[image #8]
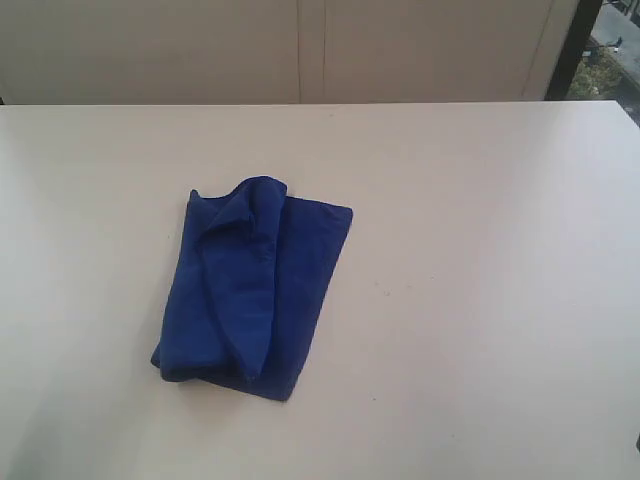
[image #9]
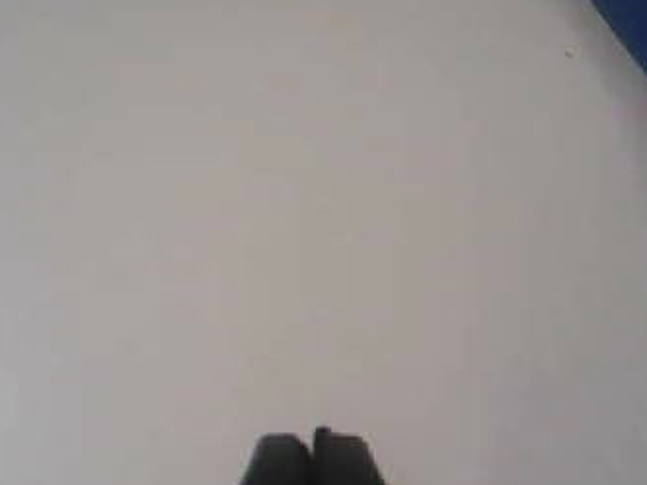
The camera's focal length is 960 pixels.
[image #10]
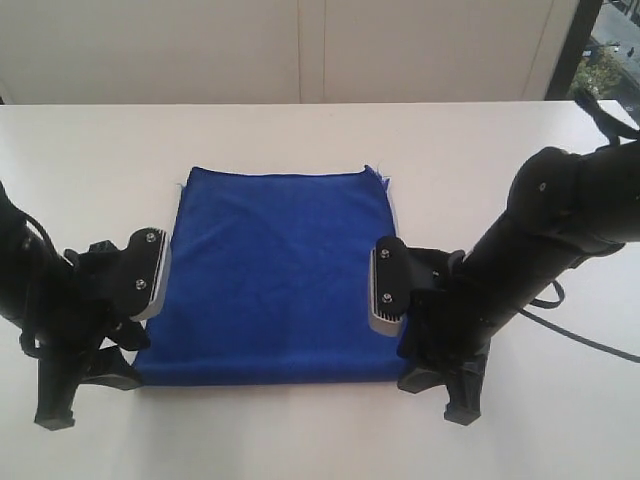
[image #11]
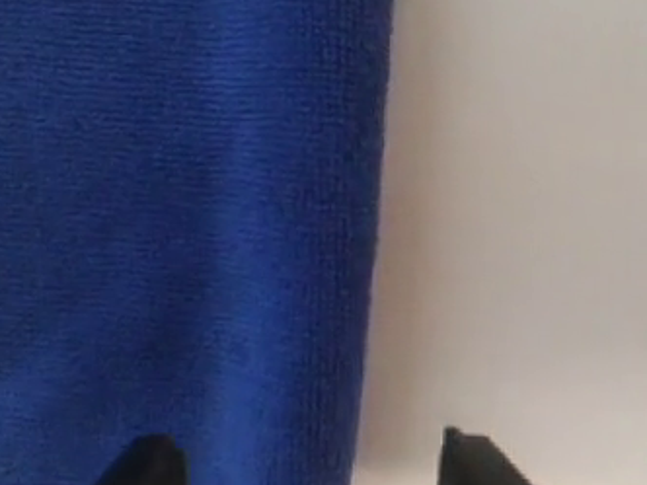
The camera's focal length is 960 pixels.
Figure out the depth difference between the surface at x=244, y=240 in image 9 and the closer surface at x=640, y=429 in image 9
Around 7.1 cm.
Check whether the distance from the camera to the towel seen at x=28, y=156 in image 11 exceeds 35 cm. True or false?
False.
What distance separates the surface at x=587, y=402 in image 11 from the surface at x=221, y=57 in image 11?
Around 7.8 cm.
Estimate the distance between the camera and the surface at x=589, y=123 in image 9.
Around 36.8 cm.
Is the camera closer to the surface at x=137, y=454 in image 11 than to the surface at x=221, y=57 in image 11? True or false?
True.
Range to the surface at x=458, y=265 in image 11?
Around 15.3 cm.
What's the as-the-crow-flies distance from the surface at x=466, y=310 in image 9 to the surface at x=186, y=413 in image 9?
Around 9.2 cm.
